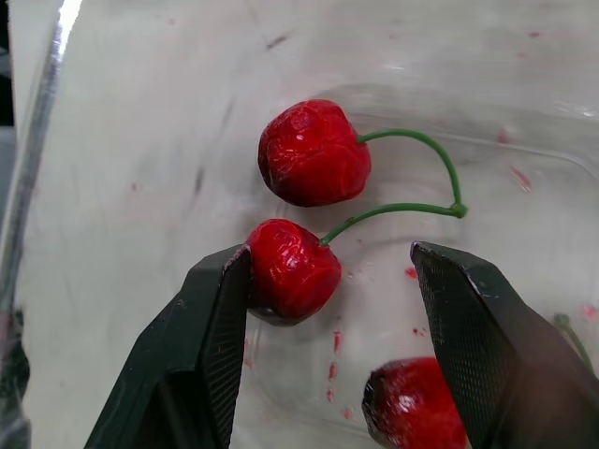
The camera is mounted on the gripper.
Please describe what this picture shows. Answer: Two black gripper fingers are positioned over glossy red cherries with green stems, which rest in a clear container marked with small red smears.
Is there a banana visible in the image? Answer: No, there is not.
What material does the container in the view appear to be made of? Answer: Clear plastic
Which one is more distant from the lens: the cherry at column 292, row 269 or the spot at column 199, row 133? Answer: The spot at column 199, row 133.
